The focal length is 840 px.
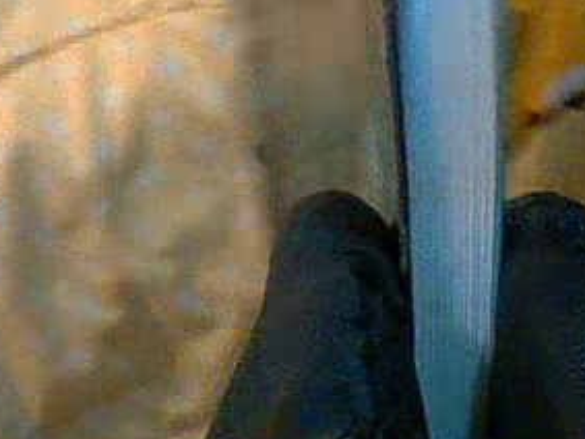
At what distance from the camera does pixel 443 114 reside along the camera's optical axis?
0.07 metres

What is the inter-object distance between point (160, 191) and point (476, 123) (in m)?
0.34

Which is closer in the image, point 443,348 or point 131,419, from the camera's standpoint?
point 443,348

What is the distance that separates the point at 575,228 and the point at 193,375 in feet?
1.29

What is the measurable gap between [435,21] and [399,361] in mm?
27

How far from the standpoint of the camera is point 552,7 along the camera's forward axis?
1.426ft

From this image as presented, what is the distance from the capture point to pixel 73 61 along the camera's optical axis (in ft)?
1.30

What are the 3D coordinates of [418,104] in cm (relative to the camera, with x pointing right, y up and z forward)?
(1.1, 1.0, 7.0)

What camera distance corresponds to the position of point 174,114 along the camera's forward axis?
1.312ft

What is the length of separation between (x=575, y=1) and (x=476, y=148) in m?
0.41

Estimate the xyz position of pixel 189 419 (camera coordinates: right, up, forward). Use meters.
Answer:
(-0.055, -0.107, 0.470)

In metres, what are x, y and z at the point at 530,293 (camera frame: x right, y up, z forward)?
(0.020, -0.006, 0.070)

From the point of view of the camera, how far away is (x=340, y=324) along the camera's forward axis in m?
0.07

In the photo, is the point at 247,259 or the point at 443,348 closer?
the point at 443,348

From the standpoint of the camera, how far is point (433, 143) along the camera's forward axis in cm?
7.1

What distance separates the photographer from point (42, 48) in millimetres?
399

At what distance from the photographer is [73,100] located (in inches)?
15.49

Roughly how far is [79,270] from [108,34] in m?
0.11

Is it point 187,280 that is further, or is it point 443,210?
point 187,280

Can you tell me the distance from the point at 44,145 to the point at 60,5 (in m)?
0.07

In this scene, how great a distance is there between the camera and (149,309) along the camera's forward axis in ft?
1.40
